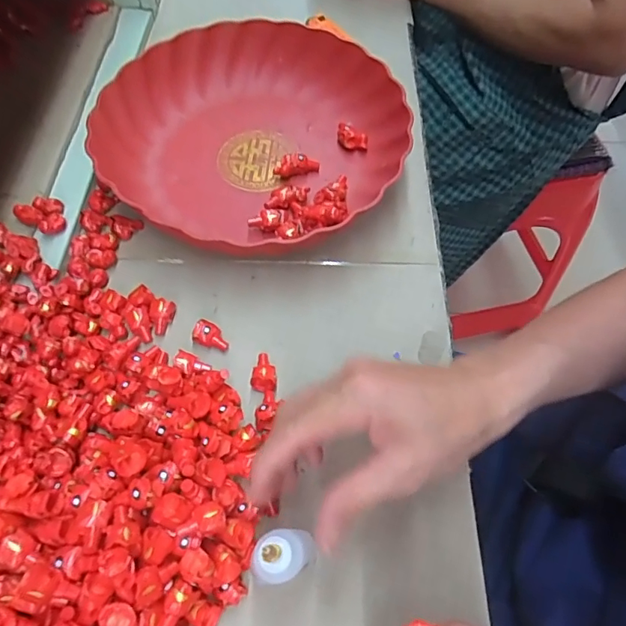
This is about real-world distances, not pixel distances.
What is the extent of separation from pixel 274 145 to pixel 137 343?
212mm

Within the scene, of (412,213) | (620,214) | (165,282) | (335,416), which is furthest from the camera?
(620,214)

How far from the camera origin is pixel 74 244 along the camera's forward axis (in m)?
0.377

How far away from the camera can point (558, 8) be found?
457 millimetres

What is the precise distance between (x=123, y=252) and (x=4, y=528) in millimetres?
204

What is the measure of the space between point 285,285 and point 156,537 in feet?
0.623

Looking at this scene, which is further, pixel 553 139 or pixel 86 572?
pixel 553 139

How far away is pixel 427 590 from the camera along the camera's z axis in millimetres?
279

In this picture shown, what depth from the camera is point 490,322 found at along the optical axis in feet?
3.246

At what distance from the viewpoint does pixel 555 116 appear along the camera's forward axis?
1.932 feet

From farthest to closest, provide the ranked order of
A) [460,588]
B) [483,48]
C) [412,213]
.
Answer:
[483,48], [412,213], [460,588]

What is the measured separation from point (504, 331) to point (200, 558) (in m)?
0.869

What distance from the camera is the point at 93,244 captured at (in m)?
0.381

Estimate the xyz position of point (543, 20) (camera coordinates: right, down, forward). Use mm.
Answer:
(219, -277, 470)

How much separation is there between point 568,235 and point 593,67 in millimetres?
435

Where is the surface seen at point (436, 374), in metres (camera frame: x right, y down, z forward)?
(0.067, 0.033, 0.265)

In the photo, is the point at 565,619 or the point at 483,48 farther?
the point at 483,48

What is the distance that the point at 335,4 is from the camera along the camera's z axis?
549 millimetres

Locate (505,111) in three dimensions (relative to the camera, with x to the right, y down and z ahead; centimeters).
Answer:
(22.7, -23.7, 58.5)

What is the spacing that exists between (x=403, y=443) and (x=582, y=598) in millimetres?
210

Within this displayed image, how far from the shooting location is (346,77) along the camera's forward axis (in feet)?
1.453

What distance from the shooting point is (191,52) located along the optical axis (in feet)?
1.457
